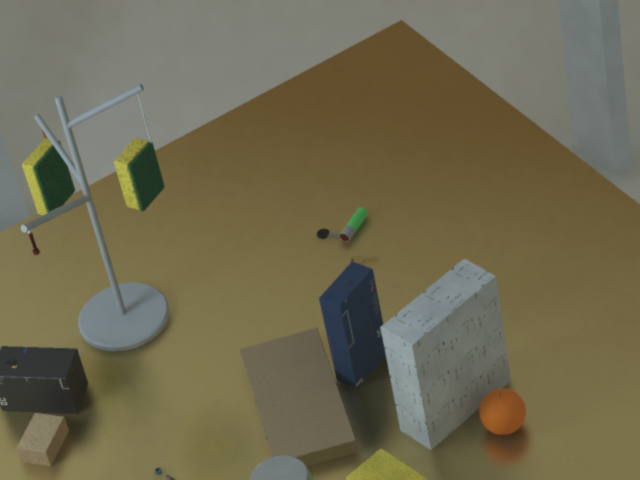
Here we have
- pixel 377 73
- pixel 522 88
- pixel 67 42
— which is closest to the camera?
pixel 377 73

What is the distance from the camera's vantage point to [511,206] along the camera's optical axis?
3583mm

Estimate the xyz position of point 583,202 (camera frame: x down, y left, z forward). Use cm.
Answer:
(-5.9, -41.6, 356.3)

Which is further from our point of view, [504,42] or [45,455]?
[504,42]

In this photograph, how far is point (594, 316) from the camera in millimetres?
3375

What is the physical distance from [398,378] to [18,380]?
1.940 feet

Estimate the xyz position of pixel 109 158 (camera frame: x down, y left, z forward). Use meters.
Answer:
(-0.175, 0.452, 4.845)

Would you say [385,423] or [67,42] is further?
[67,42]

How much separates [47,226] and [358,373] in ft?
2.22

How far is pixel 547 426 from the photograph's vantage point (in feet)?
10.59

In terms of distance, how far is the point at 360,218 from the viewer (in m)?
3.60

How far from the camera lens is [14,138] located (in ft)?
16.23

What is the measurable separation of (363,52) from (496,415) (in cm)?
95.7

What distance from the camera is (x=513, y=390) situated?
328.9cm

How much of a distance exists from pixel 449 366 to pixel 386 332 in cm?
11.6

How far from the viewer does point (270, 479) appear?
3.03 m

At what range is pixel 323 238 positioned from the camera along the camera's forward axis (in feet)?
11.79
